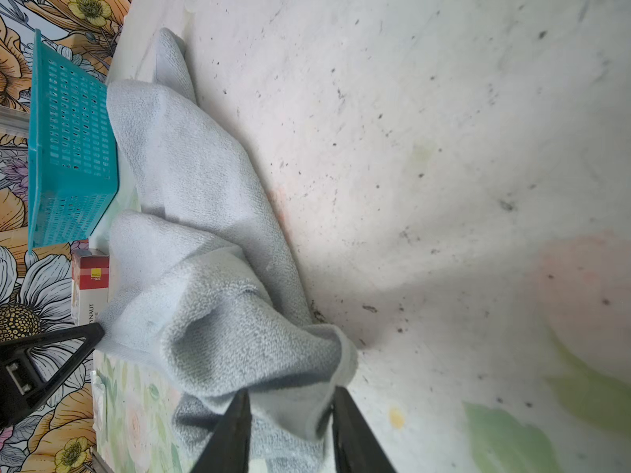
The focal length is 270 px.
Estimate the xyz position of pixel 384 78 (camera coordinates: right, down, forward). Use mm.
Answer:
(33, -72, 137)

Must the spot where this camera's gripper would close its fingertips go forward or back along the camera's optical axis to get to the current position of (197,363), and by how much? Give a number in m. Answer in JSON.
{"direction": "forward", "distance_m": 0.029}

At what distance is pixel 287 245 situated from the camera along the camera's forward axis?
0.548 ft

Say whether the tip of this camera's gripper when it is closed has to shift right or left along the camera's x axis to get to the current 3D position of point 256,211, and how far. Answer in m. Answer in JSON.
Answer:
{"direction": "left", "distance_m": 0.029}

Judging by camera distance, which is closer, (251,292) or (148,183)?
(251,292)

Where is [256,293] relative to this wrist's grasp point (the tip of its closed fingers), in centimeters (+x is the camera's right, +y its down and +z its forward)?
(-2.2, -2.6, 4.9)

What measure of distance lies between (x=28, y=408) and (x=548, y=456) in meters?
0.35

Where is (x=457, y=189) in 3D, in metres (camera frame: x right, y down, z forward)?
(0.057, -0.017, 0.115)

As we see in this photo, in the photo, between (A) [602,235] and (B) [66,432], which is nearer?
(A) [602,235]

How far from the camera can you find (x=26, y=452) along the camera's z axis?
46.3cm

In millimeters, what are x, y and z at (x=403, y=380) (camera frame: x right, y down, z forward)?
(40, 63, 124)

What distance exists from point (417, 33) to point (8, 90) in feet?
2.76

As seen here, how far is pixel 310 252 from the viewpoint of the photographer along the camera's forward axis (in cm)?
16.1

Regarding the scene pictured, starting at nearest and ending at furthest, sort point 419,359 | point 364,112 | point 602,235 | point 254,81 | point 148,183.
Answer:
point 602,235 → point 419,359 → point 364,112 → point 254,81 → point 148,183

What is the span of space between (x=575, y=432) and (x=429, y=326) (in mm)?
50

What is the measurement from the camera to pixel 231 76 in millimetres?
223

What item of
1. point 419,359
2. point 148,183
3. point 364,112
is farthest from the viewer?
point 148,183

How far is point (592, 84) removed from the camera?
94mm

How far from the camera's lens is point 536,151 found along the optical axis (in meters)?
0.10

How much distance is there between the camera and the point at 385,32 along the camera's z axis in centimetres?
13.8

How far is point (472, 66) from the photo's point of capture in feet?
0.38

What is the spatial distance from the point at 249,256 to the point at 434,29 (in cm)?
14.1

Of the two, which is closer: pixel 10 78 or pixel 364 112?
pixel 364 112

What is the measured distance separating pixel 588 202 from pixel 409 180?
0.06 meters

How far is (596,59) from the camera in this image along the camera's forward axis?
9.4 cm

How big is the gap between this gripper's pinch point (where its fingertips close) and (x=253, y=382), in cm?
3.0

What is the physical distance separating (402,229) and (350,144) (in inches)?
2.06
